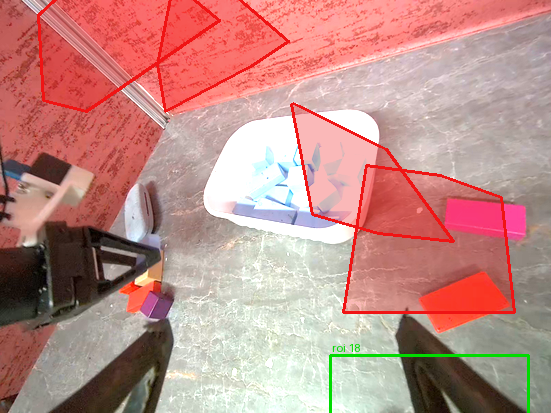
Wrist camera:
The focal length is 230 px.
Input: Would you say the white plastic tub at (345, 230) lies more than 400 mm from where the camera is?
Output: no
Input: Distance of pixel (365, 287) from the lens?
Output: 258 mm
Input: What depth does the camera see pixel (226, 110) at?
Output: 577 mm
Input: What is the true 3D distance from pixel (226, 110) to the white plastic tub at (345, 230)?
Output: 458 mm
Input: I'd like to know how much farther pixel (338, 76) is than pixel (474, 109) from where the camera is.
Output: 149 mm
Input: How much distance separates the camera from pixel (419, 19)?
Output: 360 mm
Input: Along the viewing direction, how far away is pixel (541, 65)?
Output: 271 mm
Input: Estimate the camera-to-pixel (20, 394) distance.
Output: 455 mm
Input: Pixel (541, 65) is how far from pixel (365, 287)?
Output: 332 mm
